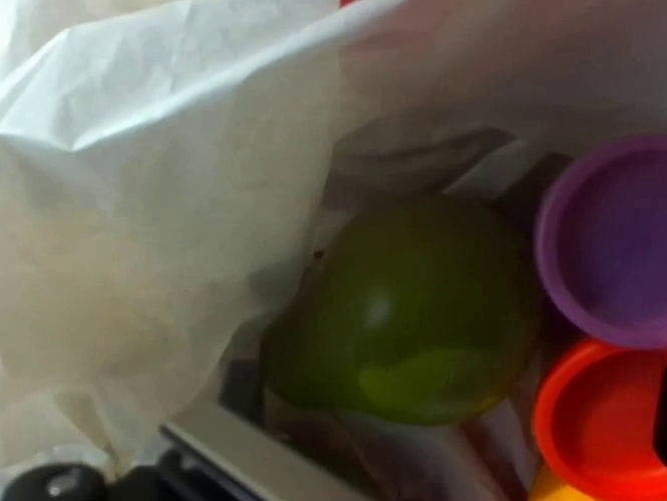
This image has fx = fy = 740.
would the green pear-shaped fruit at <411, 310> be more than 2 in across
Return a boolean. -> true
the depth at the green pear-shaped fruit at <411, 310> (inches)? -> Maybe 7.1 in.
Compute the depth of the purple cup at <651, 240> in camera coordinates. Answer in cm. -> Around 17.3 cm.
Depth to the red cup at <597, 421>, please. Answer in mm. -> Maybe 198 mm.
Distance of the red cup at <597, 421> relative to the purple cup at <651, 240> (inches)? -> Looks like 2.1 in.
